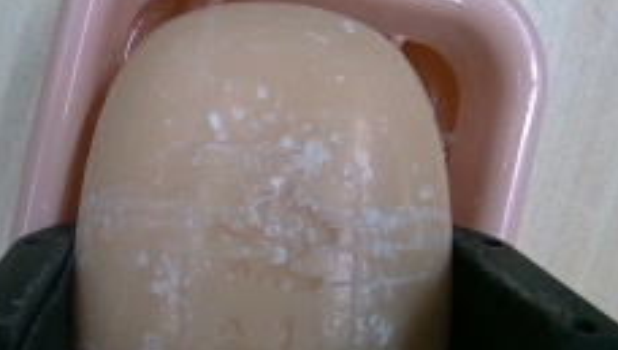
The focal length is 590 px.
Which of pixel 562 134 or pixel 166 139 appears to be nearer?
pixel 166 139

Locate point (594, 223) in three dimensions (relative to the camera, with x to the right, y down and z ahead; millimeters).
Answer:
(64, 12, 148)

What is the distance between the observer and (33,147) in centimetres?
10.0

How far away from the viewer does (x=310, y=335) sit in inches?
2.87

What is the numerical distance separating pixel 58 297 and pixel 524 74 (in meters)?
0.088

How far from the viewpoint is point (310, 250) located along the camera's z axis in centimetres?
7.4

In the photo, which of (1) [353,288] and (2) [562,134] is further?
(2) [562,134]

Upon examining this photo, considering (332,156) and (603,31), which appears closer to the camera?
(332,156)

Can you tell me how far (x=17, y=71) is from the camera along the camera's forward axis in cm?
12.1

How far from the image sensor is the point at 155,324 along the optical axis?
71mm

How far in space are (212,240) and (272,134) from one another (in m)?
0.015

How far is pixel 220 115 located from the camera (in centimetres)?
7.5

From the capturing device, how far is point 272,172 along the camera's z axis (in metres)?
0.074

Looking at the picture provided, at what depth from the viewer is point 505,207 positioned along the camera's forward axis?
116mm

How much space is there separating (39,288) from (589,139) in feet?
0.417

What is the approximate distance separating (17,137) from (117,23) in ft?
0.119

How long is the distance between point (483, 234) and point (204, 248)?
0.062 meters

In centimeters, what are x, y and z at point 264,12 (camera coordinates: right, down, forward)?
(-0.7, -2.3, 8.5)

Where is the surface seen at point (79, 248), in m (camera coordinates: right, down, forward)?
(-0.031, 0.010, 0.077)

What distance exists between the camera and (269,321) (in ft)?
0.236

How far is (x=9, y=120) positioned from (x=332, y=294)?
0.282ft
